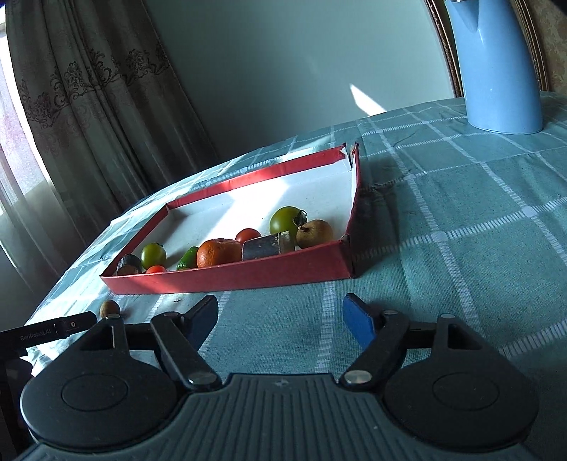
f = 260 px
| depth at the spot at pixel <317, 142> | 49.9 centimetres. |
| further back: the spot at pixel <185, 45> or the spot at pixel <360, 88> | The spot at pixel <185, 45>. |
| the spot at pixel <190, 186> to the spot at pixel <360, 88> straight line | 76.3 centimetres. |
| the spot at pixel <400, 238> depth from viewpoint | 19.3 centimetres. |
| the spot at pixel <184, 406> depth (from camera) | 4.5 centimetres. |
| depth reading for the spot at pixel <190, 186> | 57.0 centimetres. |
| the spot at pixel <400, 238> → the spot at pixel <317, 142> length | 35.8 centimetres. |
| the spot at pixel <225, 261> distance from lens | 21.2 centimetres. |
